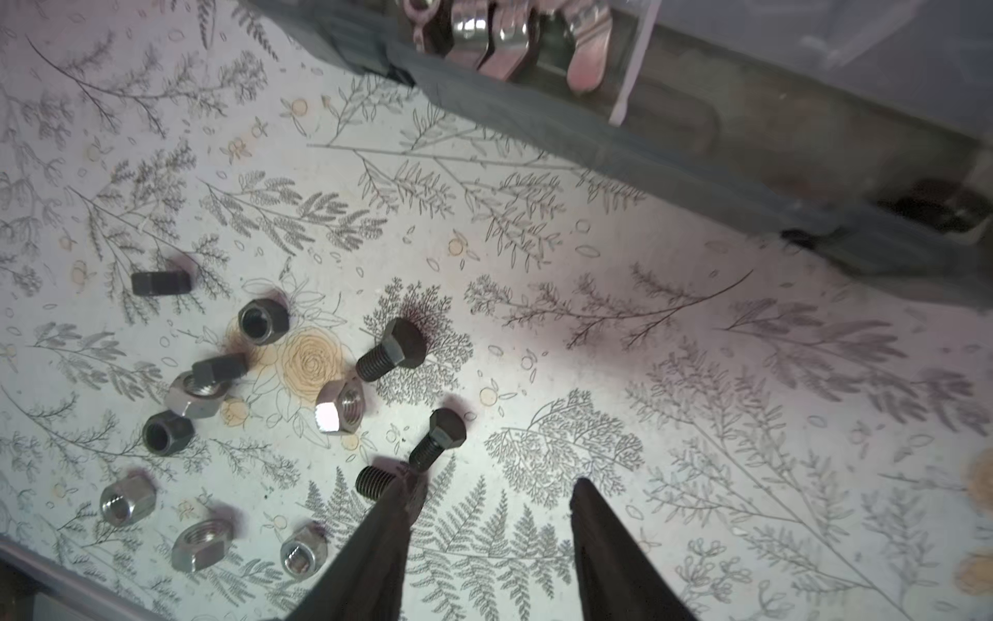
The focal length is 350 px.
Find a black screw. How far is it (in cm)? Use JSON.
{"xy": [446, 432], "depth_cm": 16.4}
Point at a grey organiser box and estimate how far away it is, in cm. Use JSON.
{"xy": [756, 128], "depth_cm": 14.9}
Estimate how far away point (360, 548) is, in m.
0.070
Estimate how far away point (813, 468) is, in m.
0.156
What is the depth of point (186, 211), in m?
0.197
